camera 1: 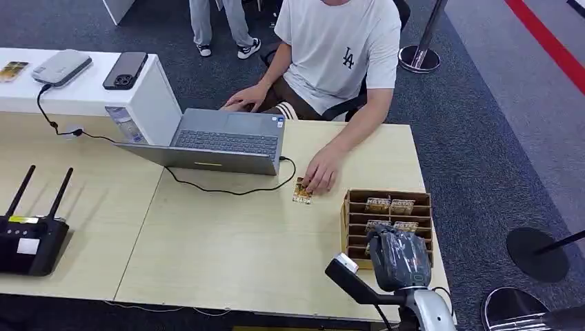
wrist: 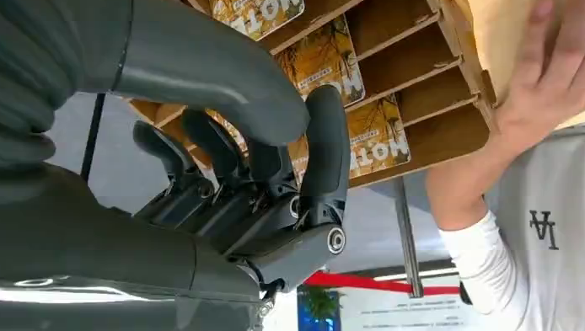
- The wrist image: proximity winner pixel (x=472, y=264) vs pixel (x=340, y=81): pixel (x=340, y=81)
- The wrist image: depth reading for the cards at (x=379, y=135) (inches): 8.6
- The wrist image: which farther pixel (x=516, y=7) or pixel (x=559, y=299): pixel (x=559, y=299)
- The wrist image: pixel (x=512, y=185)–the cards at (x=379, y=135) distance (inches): 24.6
